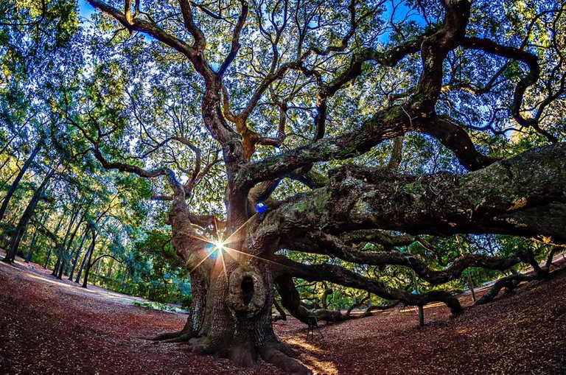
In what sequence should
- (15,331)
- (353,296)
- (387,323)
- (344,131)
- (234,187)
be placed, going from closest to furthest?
(15,331) → (234,187) → (344,131) → (387,323) → (353,296)

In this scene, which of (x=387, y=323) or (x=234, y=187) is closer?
(x=234, y=187)

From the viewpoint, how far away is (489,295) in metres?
11.9

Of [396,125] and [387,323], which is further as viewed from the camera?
[387,323]

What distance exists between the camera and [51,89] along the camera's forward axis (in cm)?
842

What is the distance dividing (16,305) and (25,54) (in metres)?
6.43

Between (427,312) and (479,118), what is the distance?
432 inches

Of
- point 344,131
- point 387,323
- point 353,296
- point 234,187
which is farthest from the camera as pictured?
point 353,296

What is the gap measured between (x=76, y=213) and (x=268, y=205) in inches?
937

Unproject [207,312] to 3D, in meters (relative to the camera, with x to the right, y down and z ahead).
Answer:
(-1.97, 3.24, 7.32)

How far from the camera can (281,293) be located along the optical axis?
29.3 feet

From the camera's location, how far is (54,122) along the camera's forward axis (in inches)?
344

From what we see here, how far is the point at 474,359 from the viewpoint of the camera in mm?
5188

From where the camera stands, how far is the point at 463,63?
8.87m

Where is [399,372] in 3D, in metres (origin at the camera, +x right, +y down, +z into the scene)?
(2.28, 3.63, 5.52)

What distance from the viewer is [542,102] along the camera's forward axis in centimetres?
816

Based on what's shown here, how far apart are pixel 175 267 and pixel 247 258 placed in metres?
12.1

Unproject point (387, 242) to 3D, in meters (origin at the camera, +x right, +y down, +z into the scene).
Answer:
(3.29, 1.74, 8.86)

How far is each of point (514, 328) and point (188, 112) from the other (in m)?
12.5

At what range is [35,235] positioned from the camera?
3222cm

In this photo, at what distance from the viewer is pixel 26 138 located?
18.4m

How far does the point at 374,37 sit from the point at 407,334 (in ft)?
33.6

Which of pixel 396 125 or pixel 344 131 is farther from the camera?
pixel 344 131
